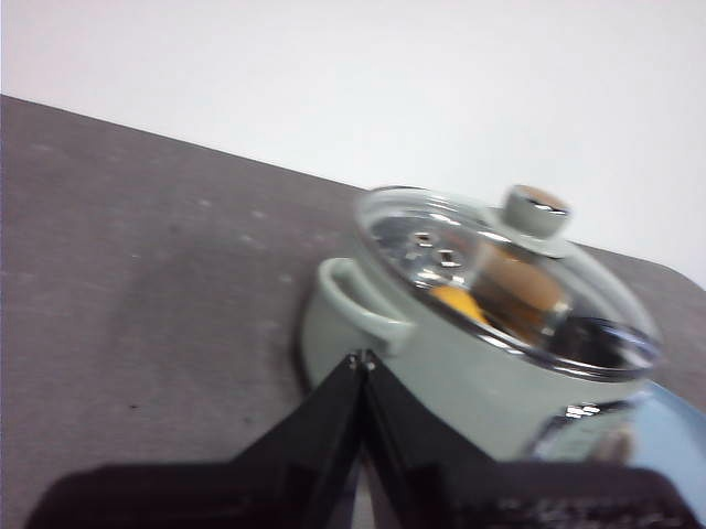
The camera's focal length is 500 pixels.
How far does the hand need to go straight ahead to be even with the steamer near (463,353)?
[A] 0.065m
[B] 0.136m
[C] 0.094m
B
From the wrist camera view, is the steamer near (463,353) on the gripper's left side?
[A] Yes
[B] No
B
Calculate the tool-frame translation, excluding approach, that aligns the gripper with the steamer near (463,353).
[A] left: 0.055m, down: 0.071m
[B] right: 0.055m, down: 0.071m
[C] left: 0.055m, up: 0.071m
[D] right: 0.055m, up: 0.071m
B
